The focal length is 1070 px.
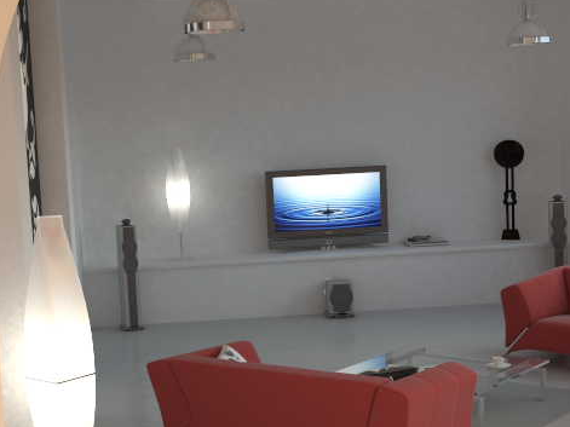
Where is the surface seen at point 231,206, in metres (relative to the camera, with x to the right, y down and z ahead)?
(-0.61, -0.08, 12.20)

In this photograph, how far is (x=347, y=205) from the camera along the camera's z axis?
39.8 ft

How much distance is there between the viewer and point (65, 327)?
469cm

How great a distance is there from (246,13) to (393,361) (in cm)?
528

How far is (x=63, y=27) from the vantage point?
10.8 meters

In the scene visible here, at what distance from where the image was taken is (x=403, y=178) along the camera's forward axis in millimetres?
12421

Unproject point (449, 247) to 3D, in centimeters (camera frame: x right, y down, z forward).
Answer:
(180, 38, 1194)

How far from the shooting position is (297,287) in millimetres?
11760

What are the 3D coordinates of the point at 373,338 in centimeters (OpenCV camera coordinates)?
(85, 121, 1043)

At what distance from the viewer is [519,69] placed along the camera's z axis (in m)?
12.5

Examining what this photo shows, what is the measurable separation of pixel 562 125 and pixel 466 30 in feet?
5.05

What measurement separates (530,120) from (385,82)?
1739mm

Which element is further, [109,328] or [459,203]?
[459,203]

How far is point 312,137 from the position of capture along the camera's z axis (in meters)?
12.2

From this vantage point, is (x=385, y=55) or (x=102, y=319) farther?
(x=385, y=55)

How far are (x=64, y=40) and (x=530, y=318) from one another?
17.5ft

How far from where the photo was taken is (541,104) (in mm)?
12544

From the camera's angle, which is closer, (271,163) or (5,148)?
(5,148)

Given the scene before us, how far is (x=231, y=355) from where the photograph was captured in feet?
22.1

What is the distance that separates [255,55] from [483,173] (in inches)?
116

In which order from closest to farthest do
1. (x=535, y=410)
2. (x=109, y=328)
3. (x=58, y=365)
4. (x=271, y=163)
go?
(x=58, y=365) → (x=535, y=410) → (x=109, y=328) → (x=271, y=163)

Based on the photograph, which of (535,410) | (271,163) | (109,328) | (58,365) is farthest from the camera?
(271,163)

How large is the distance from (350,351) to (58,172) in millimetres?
3491
